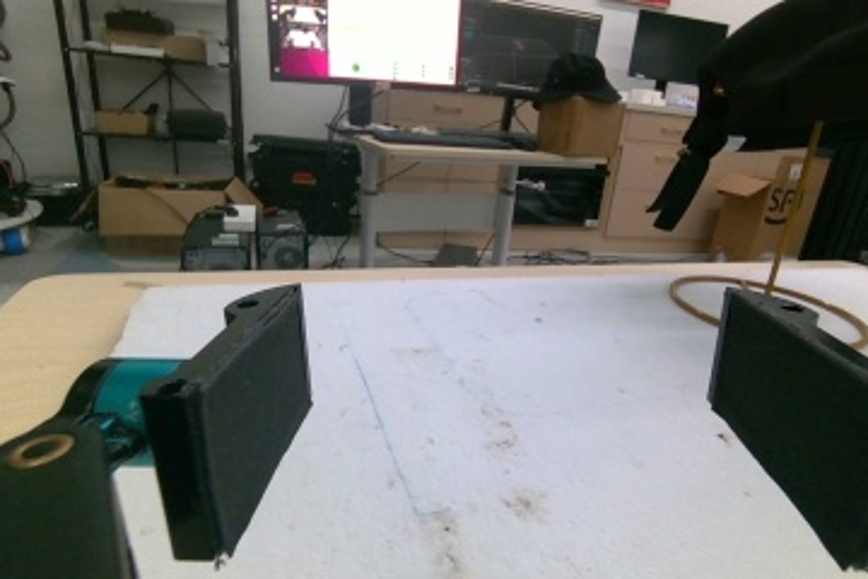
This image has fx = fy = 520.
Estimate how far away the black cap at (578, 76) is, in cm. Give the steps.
True size ≈ 13.0 cm
Edges: (578, 94), (580, 53)
Apparent size = sqrt((580 - 578)^2 + (94 - 53)^2) = 41 px
Depth = focal length * true size / apparent size = 520 * 13.0 / 41 = 164.9 cm
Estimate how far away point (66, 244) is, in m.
2.275
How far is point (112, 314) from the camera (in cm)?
36.2
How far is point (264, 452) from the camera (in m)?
0.081
